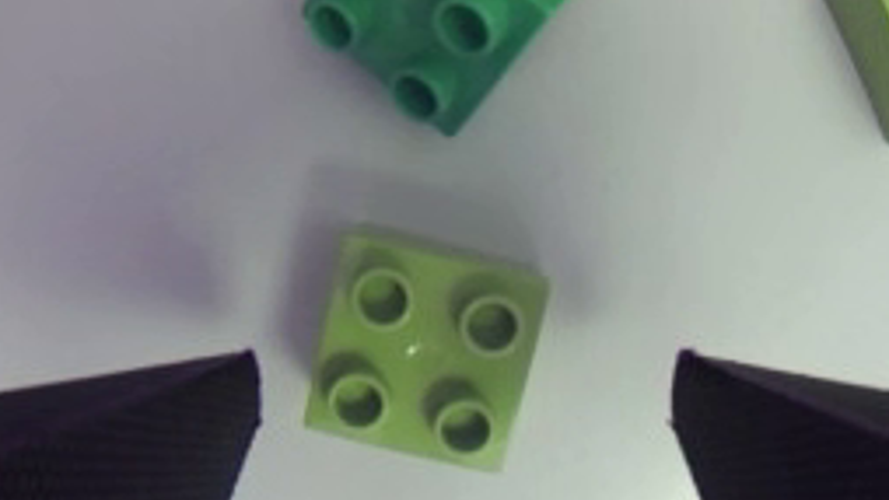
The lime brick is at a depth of 12 cm.
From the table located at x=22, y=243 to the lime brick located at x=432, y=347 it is 8 cm.
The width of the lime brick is 3 cm.
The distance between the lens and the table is 13 cm.
